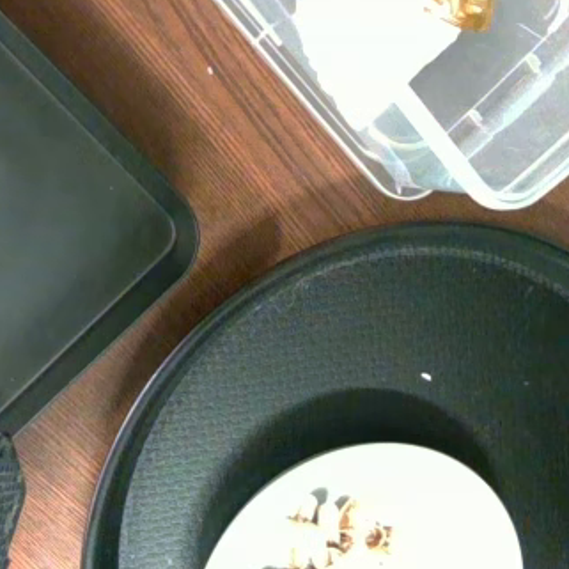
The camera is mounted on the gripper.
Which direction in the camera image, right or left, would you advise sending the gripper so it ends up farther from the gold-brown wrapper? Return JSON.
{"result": "left"}
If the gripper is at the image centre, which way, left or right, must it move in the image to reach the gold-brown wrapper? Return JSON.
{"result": "right"}
